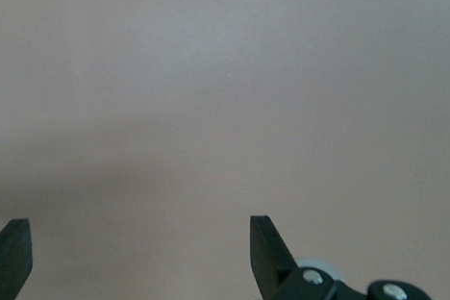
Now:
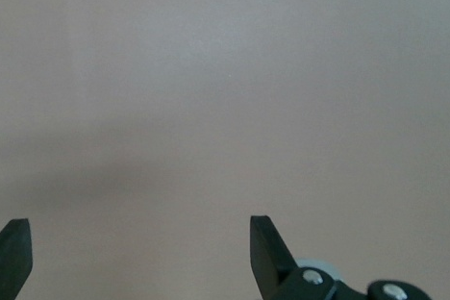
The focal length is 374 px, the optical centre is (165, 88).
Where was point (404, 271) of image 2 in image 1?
[404, 271]
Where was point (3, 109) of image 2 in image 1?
[2, 109]
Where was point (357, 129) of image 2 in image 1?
[356, 128]
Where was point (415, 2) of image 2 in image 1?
[415, 1]
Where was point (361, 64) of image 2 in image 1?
[360, 64]
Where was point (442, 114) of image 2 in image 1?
[442, 113]
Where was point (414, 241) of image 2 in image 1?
[415, 241]
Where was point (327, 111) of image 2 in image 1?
[326, 110]
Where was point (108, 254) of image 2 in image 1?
[107, 254]
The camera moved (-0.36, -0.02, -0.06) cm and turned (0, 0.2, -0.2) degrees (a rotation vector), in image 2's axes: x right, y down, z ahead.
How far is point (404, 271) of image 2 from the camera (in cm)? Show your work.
In image 1: (404, 271)
Lens distortion: small
With the camera's turn undone = (404, 271) rotated by (0, -0.2, 0.2) degrees = (402, 271)
Disparity in x = 402 - 404 = -2 px, too small to triangulate
Depth by eye: about 66.5 cm
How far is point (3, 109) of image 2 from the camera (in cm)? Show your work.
In image 1: (2, 109)
Lens distortion: small
With the camera's turn undone = (2, 109) rotated by (0, -0.2, 0.2) degrees = (0, 108)
Disparity in x = 0 - 3 = -3 px, too small to triangulate
Depth by eye: about 64.1 cm
